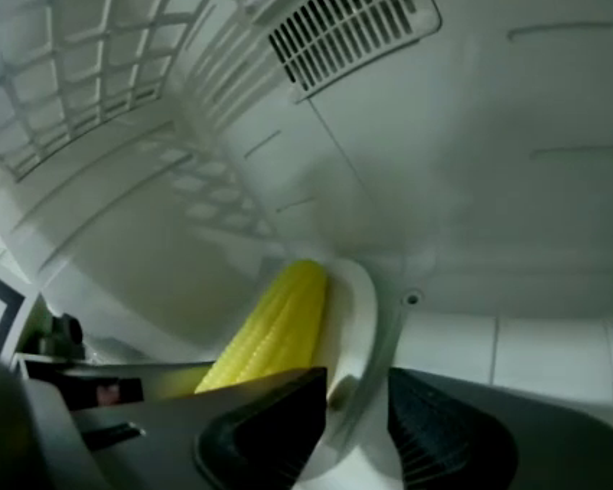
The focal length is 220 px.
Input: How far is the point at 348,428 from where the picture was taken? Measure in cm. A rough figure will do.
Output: 10
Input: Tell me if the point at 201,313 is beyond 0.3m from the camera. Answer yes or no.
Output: No.
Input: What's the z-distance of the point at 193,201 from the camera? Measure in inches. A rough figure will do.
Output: 9
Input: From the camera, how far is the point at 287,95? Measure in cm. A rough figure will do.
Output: 15
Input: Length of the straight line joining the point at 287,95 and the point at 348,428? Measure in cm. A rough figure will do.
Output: 23
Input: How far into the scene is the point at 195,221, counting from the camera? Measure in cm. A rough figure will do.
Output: 22
